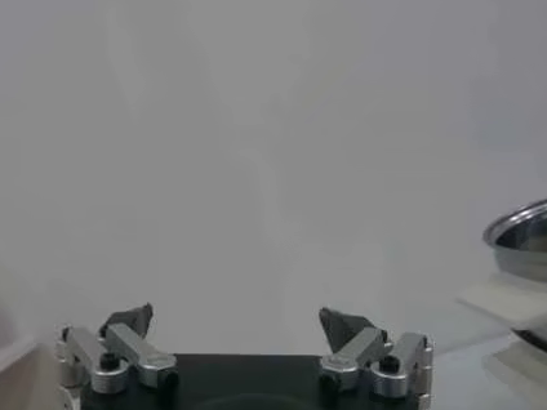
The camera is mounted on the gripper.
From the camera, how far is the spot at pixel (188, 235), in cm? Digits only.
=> 64.7
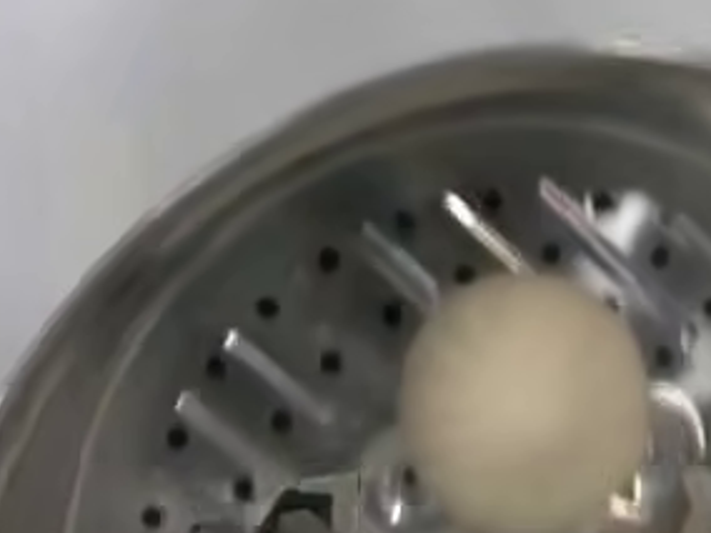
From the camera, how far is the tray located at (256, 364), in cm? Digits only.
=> 24.2
